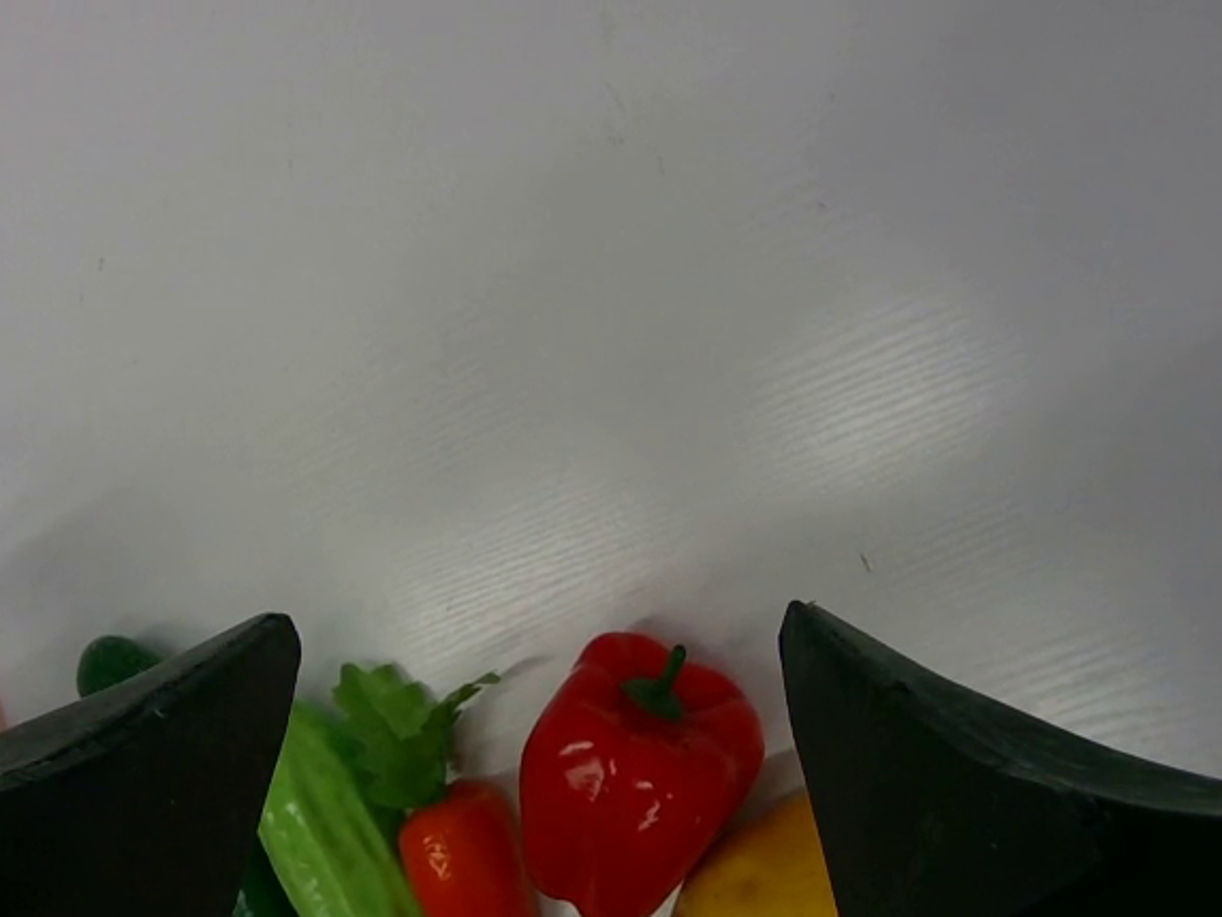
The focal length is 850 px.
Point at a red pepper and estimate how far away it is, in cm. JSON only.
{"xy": [644, 753], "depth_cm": 25.8}
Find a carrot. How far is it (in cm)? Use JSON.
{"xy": [460, 845], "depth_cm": 31.1}
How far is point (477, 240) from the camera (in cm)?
34.1
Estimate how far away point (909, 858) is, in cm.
9.5
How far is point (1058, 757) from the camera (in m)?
0.080
